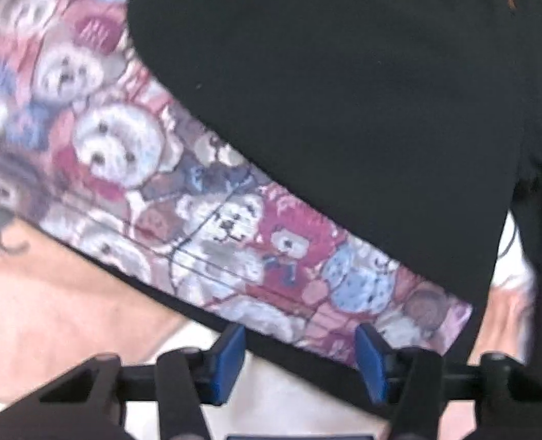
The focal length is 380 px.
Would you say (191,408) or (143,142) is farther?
(143,142)

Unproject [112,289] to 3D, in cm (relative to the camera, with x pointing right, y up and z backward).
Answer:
(-5.7, -2.4, -12.5)

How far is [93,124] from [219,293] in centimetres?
8.2

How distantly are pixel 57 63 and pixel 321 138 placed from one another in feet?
0.407

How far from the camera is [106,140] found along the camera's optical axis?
12.9 centimetres

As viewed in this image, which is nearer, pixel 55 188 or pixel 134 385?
pixel 134 385

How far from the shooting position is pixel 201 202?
0.481 feet

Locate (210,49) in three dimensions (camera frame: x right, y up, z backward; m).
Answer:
(-0.028, 0.075, -0.152)

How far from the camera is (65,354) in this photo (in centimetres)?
11.2

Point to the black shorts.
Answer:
[344,60]

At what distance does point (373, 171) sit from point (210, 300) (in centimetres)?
10.6

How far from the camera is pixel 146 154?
13.6cm

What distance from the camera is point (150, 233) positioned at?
13.5 cm

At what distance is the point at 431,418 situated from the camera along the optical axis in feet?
0.199

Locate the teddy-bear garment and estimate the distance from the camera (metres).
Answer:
(107, 136), 0.130 metres

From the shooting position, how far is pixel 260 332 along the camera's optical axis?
155mm

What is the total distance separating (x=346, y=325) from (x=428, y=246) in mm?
70

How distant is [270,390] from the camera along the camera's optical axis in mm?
154
